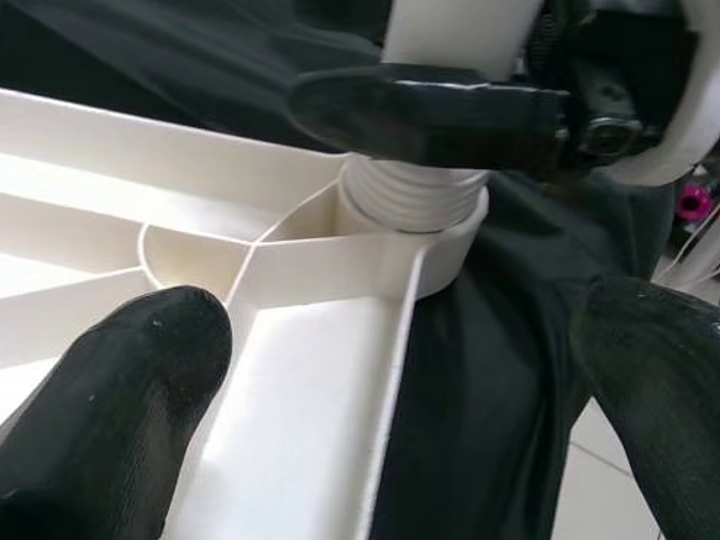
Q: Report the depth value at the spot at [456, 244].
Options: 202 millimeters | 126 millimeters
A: 202 millimeters
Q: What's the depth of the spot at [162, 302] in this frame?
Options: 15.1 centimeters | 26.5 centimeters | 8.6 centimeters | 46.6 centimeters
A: 8.6 centimeters
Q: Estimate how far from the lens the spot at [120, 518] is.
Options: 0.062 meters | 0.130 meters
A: 0.062 meters
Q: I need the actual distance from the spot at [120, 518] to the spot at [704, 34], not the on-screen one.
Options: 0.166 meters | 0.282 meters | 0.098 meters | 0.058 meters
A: 0.166 meters
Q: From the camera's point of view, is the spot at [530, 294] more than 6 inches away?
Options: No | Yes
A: Yes
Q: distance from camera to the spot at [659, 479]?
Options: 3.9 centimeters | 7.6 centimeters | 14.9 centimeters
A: 7.6 centimeters
